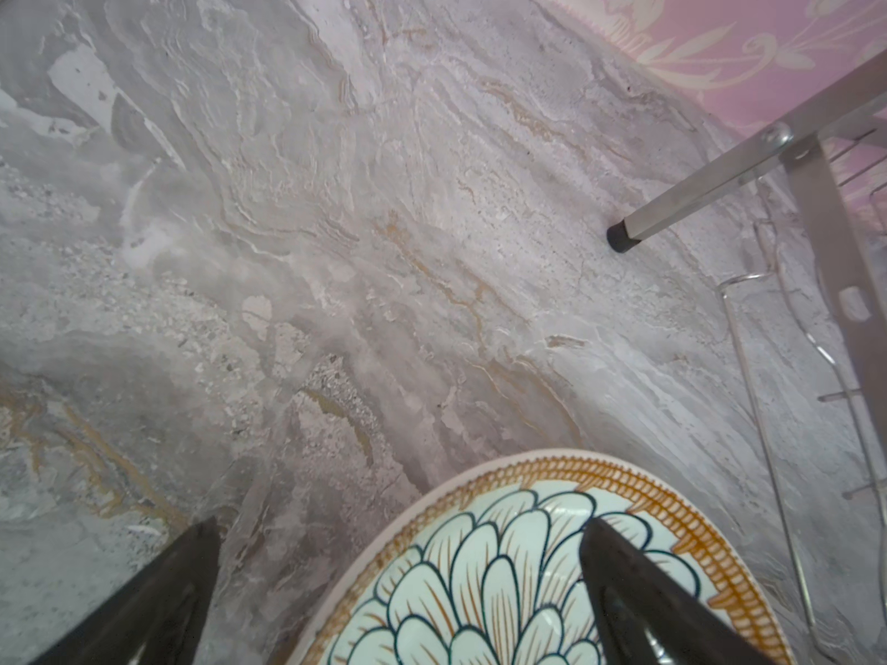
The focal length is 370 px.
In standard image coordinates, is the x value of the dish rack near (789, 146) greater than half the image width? yes
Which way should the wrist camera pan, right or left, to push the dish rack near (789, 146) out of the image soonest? left
